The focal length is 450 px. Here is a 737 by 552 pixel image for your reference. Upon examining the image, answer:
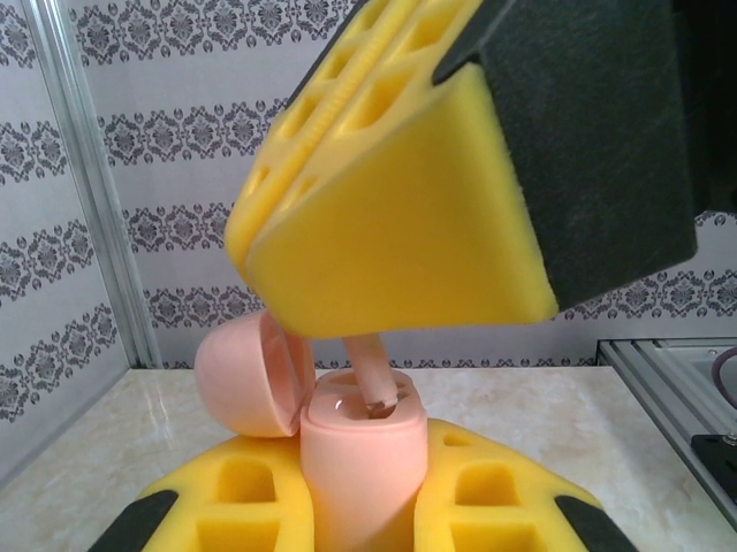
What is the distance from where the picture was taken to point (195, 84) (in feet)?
1.990

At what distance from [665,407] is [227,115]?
0.657 m

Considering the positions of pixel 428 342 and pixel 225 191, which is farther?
pixel 428 342

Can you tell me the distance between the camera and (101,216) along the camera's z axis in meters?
0.670

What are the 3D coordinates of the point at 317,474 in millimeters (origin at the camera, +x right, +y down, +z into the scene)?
(-6, 28, 65)

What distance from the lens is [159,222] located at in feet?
2.253

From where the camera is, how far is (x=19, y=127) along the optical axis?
56.1cm

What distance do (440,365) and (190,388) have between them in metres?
0.374

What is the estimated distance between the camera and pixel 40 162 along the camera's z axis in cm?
59.0

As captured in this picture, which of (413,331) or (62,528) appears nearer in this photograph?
(62,528)

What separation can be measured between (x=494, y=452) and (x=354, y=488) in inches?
0.97

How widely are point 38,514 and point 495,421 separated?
1.597ft

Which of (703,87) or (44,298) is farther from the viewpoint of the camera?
(44,298)

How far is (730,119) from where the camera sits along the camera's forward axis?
69 millimetres

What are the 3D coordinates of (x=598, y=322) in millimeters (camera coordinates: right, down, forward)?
(345, 62, 655)

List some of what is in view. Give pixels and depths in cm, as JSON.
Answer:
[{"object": "open pinkish-tan charging case", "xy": [357, 454], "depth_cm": 6.3}]

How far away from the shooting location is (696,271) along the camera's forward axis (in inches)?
24.12

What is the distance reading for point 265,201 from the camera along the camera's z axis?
2.86 inches
